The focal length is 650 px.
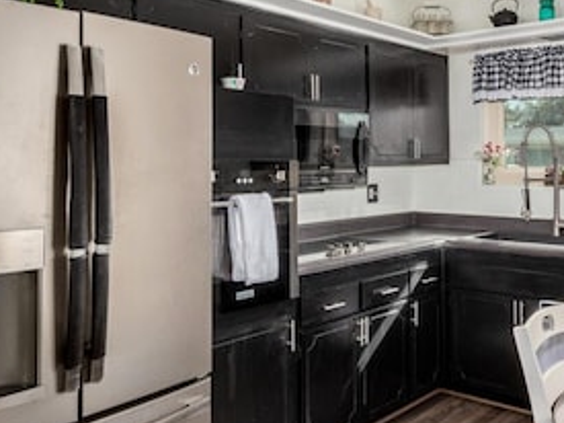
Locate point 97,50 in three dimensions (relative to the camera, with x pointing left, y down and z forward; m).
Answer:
(0.49, -0.44, 1.77)

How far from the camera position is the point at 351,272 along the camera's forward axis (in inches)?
128

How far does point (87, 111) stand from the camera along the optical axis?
1748 mm

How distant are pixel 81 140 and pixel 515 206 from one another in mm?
3244

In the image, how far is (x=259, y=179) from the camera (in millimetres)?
2730

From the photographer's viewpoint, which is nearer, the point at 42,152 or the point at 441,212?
the point at 42,152

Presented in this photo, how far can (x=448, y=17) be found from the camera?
4.32 metres

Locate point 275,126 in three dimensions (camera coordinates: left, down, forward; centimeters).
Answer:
(2, -37, 277)

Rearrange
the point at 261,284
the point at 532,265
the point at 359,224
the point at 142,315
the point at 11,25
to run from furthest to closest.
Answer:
the point at 359,224, the point at 532,265, the point at 261,284, the point at 142,315, the point at 11,25

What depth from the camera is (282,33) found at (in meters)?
3.22

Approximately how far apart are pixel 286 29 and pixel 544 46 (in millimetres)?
1798

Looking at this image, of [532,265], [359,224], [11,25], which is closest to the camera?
[11,25]

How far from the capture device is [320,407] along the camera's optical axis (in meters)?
3.12

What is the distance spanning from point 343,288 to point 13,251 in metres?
1.85

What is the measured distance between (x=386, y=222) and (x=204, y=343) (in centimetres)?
255

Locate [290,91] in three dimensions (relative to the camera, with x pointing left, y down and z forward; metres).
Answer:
(-0.05, -0.62, 3.29)

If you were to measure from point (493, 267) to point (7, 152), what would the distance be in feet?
9.13

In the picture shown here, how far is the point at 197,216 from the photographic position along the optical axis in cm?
209

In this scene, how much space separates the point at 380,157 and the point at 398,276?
2.54 ft

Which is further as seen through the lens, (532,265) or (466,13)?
(466,13)

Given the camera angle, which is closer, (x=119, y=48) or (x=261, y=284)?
(x=119, y=48)

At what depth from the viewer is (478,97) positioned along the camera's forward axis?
168 inches

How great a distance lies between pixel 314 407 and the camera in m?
3.09
